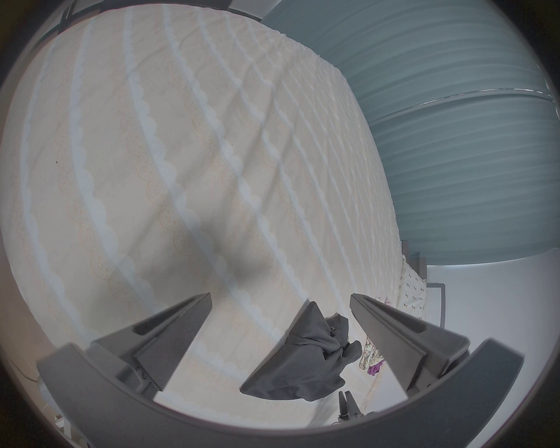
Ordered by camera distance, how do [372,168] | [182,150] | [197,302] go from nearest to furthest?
[197,302]
[182,150]
[372,168]

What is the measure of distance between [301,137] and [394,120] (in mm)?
1290

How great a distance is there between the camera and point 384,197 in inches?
30.40

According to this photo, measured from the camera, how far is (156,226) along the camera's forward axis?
11.7cm

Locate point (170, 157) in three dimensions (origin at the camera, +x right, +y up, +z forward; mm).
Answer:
(-112, 68, 126)

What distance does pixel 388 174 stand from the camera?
1190 millimetres

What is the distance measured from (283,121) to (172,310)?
30.2cm

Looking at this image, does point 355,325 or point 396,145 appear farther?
point 396,145

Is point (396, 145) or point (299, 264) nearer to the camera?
point (299, 264)

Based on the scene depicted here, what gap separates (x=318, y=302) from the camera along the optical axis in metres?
0.264

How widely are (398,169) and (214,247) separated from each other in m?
1.573

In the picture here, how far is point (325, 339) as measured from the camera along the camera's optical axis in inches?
8.23

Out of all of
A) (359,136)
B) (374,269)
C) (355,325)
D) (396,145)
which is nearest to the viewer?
(355,325)

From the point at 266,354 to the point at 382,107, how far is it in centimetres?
160.8

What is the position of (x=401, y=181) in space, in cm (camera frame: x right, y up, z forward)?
(112.5, 39.9, 113.5)

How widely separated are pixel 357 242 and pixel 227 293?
0.372m

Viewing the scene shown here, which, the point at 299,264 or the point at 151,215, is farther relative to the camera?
the point at 299,264

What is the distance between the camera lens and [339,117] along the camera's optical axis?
451mm

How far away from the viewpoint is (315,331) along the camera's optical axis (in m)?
0.204

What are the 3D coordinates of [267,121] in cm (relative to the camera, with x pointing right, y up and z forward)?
(-1.9, 16.6, 21.5)

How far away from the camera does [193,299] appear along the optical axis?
0.078 m

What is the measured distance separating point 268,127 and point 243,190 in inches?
4.76

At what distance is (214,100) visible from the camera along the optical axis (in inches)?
6.26
